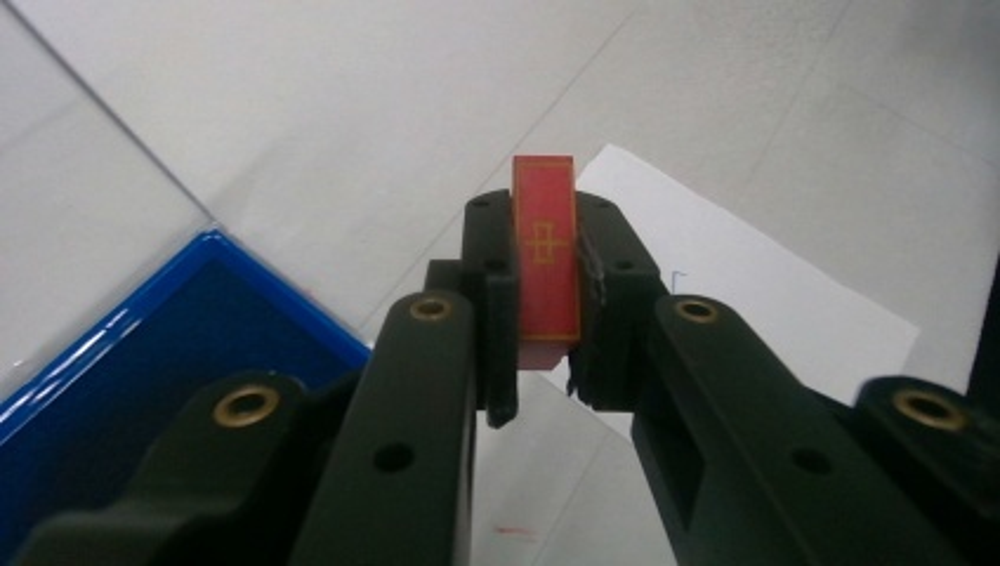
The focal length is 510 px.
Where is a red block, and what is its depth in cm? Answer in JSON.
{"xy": [545, 253], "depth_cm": 10.1}
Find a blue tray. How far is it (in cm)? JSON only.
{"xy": [142, 343], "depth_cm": 15.9}
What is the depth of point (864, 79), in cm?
26.1
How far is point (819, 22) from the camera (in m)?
0.276
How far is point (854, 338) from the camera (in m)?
0.199
